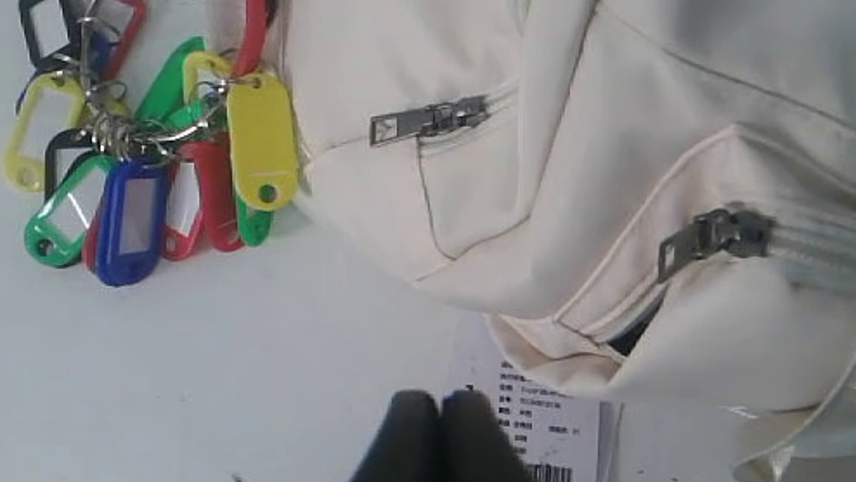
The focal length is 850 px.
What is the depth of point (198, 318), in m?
0.33
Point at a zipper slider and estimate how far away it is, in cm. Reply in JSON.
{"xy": [439, 118], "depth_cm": 24.9}
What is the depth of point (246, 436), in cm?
31.6
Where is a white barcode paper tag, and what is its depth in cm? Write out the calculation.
Pixel: (551, 429)
Endpoints: (460, 325), (596, 476)
Size in pixels = √((596 − 460)² + (476 − 325)²) = 203 px
Physical size ≈ 7.4 cm
Distance from the camera = focal length × physical size / size in pixels = 850 × 7.4 / 203 = 31.0 cm
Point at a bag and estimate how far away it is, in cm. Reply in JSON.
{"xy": [643, 104], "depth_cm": 18.1}
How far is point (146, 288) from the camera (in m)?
0.33
